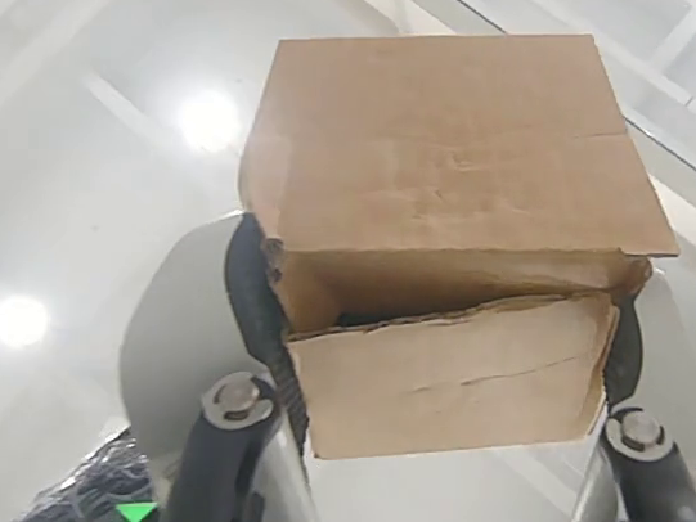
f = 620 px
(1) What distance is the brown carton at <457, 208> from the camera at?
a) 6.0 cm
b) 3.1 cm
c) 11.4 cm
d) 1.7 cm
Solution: c)
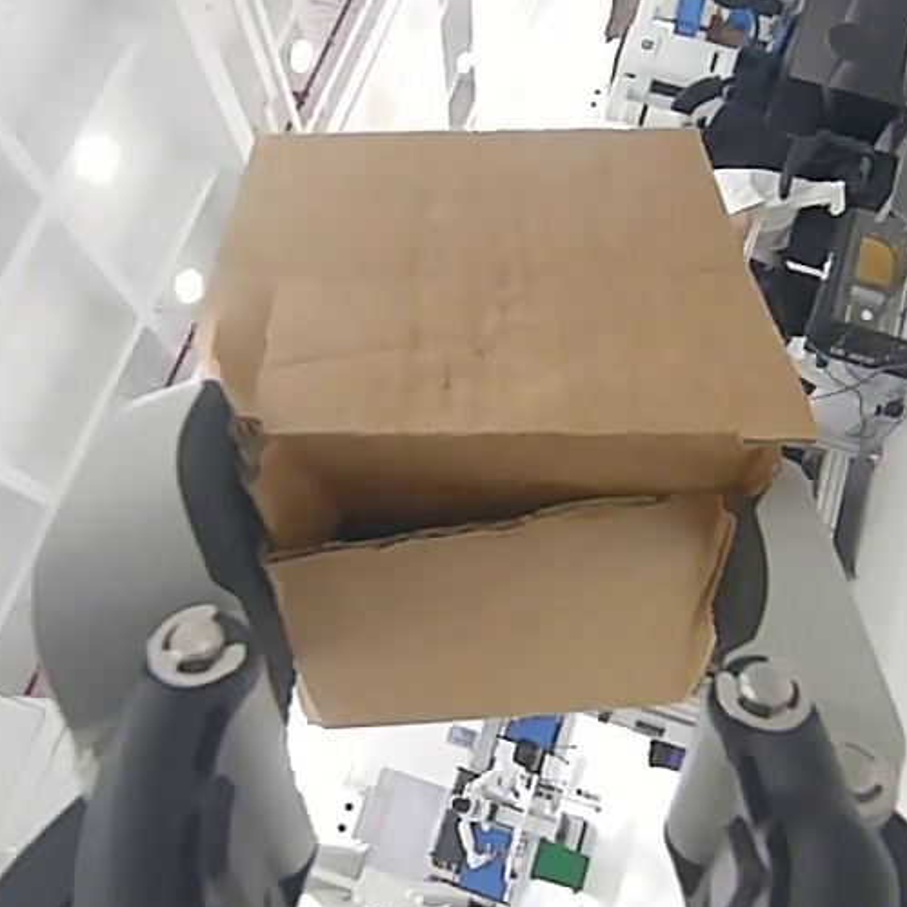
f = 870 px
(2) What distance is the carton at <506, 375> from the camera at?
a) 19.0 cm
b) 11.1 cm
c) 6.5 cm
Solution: b)
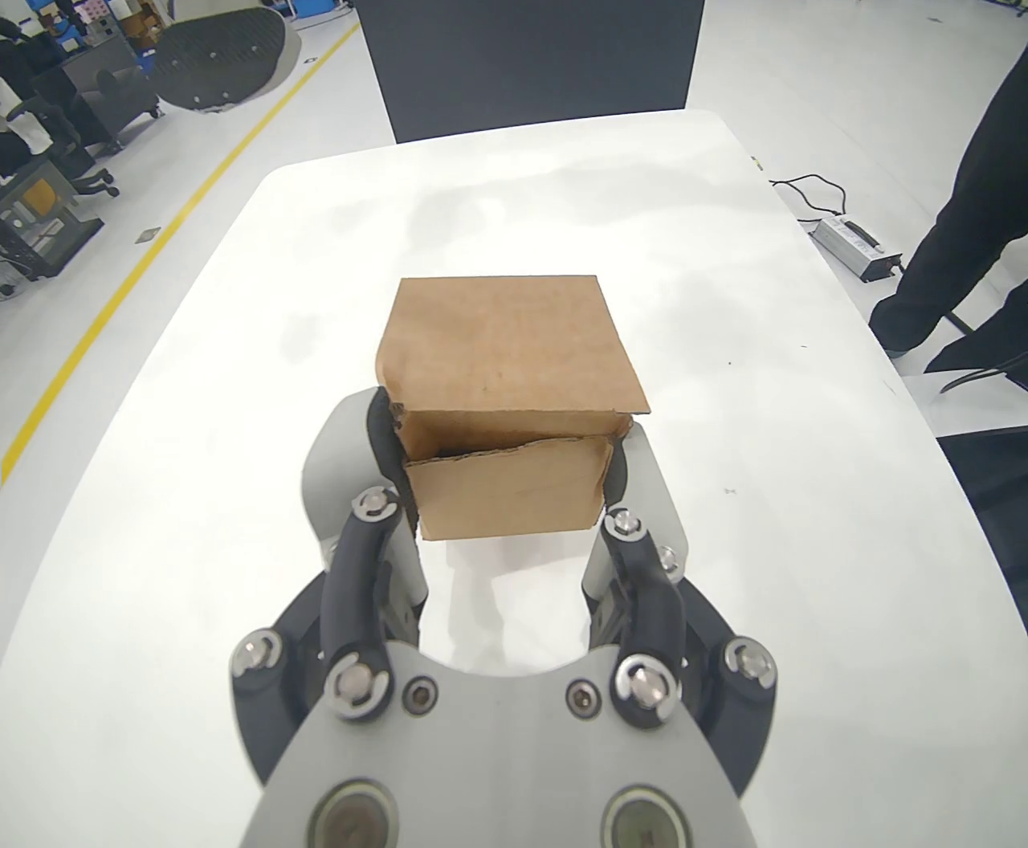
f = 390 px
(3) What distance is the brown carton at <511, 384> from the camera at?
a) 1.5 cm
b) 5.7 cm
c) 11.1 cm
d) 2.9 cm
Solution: c)
